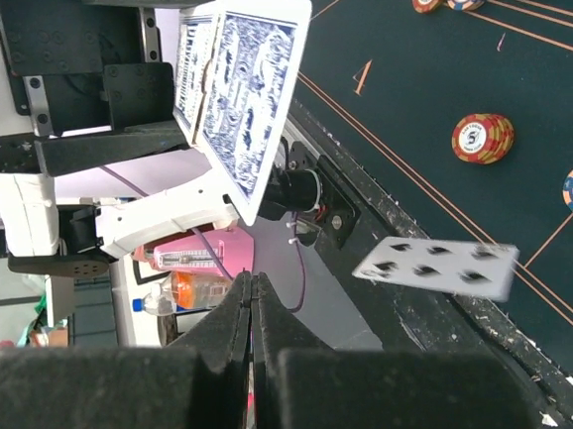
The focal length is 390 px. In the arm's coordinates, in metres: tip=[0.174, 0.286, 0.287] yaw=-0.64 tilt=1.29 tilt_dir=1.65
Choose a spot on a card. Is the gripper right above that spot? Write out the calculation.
Card: at (261, 35)
Going straight down, the gripper lands: right of the picture
Gap right in the picture ≈ 0.020 m, ignoring height (the point only appears left of the landing spot because of the viewpoint)
Gap up in the picture ≈ 0.084 m
Picture right, in the arm's axes = (cos(yaw), sin(yaw)) = (cos(-0.64), sin(-0.64)) = (0.802, -0.597)
Picture up, in the arm's axes = (-sin(yaw), cos(yaw)) = (0.597, 0.802)
Move = gap right * picture right + gap up * picture up = 0.020 * (0.802, -0.597) + 0.084 * (0.597, 0.802) = (0.066, 0.055) m
Goal = tip + move = (0.174, 0.286) + (0.066, 0.055) = (0.240, 0.341) m
Length of the move = sqrt(0.066^2 + 0.055^2) = 0.086 m
Lined up (within 0.02 m)? 0.086 >= 0.02, so no
